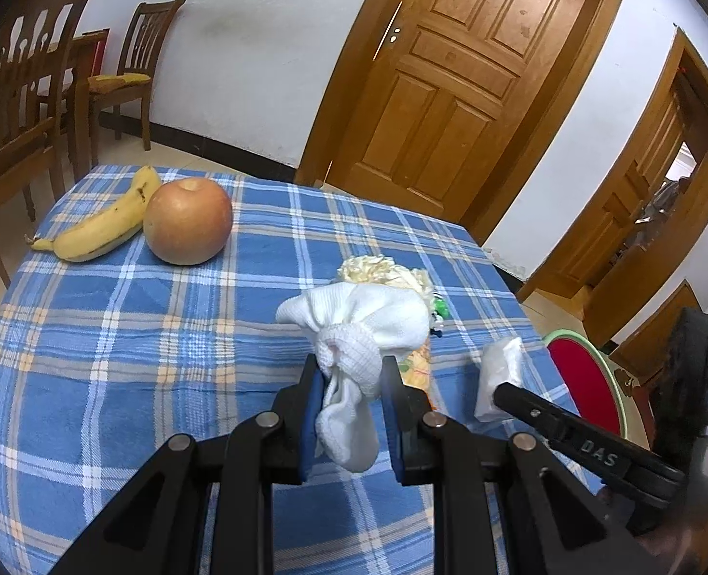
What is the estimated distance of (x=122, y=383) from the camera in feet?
0.41

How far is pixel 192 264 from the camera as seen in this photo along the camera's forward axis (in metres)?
0.21

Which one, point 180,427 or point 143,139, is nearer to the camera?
point 180,427

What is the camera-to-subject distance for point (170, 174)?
27.4 centimetres

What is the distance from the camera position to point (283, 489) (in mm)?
128

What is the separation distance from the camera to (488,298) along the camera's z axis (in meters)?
0.34

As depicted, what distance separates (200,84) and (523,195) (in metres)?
1.68

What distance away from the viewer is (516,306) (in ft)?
1.17

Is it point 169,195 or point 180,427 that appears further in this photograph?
point 169,195

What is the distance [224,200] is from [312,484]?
0.20 m

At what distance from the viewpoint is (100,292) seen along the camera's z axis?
0.15 metres

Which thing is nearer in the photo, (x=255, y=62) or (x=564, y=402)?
(x=564, y=402)

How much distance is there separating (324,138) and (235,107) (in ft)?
1.63

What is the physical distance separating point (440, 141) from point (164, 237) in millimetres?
1454

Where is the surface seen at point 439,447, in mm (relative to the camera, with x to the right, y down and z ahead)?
(22, 42, 67)

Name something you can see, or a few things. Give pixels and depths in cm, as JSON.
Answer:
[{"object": "banana", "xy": [103, 224], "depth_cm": 16.1}, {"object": "blue plaid table", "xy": [118, 354], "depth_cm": 13.6}, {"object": "white balled sock", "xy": [359, 335], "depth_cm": 10.2}, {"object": "apple", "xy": [188, 222], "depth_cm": 17.2}]

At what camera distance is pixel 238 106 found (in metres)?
1.18

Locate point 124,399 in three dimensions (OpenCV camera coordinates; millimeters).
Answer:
(-130, 63, 121)
